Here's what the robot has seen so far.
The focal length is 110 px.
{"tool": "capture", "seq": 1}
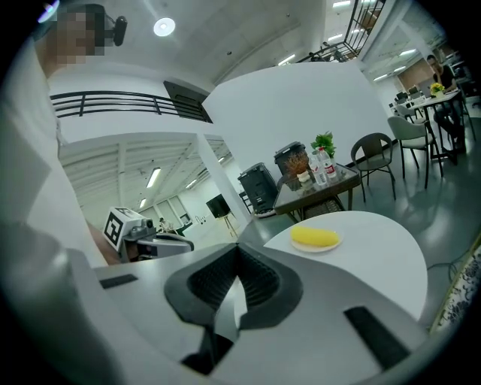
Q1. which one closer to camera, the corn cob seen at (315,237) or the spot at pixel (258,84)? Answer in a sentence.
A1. Of the spot at pixel (258,84) and the corn cob seen at (315,237), the one nearer the lens is the corn cob seen at (315,237).

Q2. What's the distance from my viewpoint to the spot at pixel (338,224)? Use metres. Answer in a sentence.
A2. From the lens, the spot at pixel (338,224) is about 0.3 metres away.

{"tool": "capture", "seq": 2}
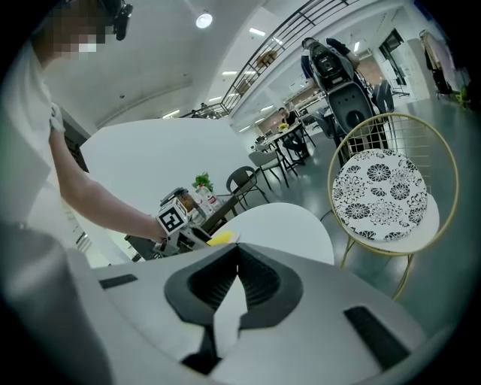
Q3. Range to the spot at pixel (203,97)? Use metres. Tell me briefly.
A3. The depth of the spot at pixel (203,97) is 4.7 metres.

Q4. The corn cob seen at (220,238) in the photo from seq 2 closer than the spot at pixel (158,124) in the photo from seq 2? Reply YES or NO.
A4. YES

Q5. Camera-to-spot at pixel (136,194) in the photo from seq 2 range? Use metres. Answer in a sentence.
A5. The depth of the spot at pixel (136,194) in the photo from seq 2 is 2.0 metres.

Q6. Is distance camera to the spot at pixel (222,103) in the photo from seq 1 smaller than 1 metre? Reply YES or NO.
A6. NO

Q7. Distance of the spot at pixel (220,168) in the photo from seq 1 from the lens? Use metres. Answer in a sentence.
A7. Along the camera's viewing axis, the spot at pixel (220,168) in the photo from seq 1 is 2.7 metres out.

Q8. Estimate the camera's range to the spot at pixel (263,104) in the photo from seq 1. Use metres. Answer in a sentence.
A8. From the lens, the spot at pixel (263,104) in the photo from seq 1 is about 2.3 metres away.

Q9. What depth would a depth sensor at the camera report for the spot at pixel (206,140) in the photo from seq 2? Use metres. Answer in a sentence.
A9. The depth of the spot at pixel (206,140) in the photo from seq 2 is 2.9 metres.

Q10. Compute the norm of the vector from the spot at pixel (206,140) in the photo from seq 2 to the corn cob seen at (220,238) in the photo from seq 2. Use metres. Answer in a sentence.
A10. A straight line from the spot at pixel (206,140) in the photo from seq 2 to the corn cob seen at (220,238) in the photo from seq 2 would be 3.0 metres long.

